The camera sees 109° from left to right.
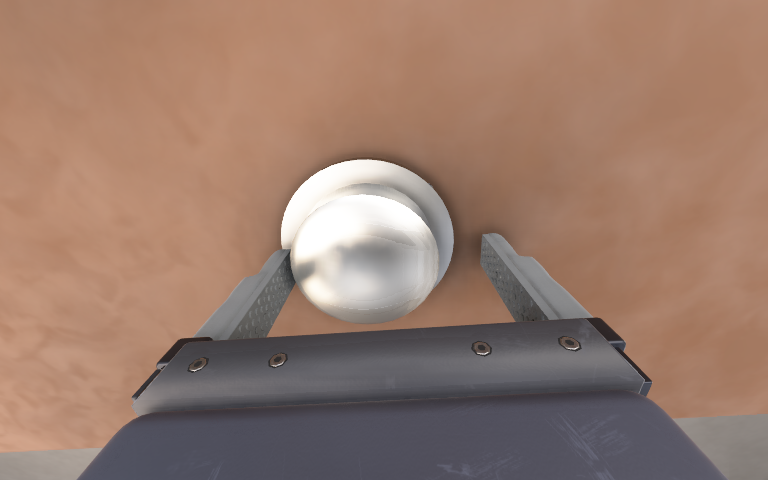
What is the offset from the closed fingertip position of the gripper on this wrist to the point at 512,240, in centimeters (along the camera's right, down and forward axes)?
(7.6, -0.9, 0.4)

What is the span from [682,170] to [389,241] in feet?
0.540

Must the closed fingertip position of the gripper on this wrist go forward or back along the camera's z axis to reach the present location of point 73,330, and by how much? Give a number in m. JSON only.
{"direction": "forward", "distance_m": 0.036}

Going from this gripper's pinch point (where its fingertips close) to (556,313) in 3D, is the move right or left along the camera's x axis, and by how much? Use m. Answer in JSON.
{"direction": "right", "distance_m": 0.057}

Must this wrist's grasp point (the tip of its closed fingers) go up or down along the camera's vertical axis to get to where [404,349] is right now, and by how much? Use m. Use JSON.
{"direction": "down", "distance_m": 0.018}

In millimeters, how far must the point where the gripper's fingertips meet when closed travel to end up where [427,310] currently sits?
55

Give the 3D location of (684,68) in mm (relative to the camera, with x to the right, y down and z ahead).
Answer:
(141, -80, 130)

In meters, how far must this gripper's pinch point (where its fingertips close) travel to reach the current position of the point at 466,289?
0.061

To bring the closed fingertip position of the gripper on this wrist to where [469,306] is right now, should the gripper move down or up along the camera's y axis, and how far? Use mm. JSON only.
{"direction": "down", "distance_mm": 36}

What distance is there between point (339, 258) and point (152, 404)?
8.4 centimetres

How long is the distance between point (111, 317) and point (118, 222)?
0.262 ft

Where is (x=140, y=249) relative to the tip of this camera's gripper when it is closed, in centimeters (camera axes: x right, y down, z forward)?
(-15.3, -0.4, 0.8)

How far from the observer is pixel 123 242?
6.68 inches

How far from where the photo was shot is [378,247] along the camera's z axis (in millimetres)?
132

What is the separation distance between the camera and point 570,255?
0.172m

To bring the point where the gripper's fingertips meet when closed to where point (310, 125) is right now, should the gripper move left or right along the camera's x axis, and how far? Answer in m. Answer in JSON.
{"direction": "left", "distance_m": 0.039}

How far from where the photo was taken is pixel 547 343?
0.067 meters

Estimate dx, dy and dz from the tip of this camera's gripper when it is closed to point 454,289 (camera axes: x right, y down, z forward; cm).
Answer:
(4.5, 2.3, 2.0)

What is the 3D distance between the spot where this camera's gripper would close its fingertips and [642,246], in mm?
157

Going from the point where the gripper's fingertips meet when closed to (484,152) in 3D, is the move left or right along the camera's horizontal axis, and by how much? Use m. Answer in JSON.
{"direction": "right", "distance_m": 0.052}
